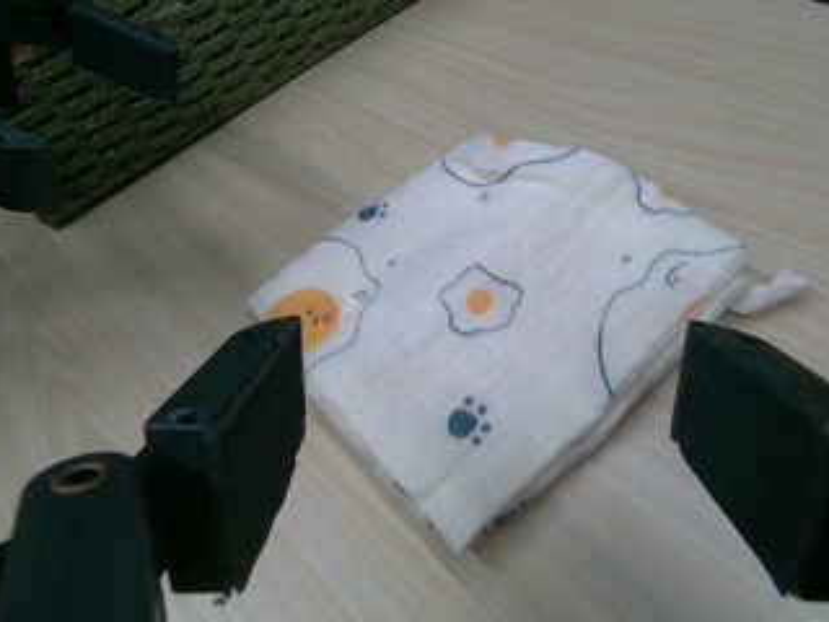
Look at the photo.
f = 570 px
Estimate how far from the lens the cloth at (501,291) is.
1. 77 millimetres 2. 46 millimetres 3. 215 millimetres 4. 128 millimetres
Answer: 3. 215 millimetres
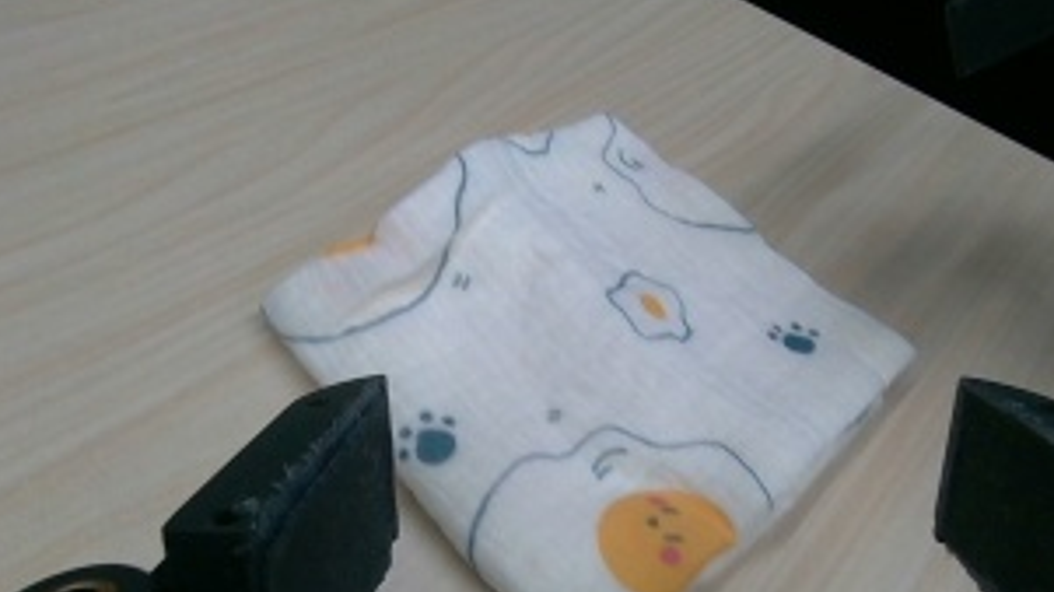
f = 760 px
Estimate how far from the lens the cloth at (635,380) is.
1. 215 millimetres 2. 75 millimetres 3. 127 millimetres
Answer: 1. 215 millimetres
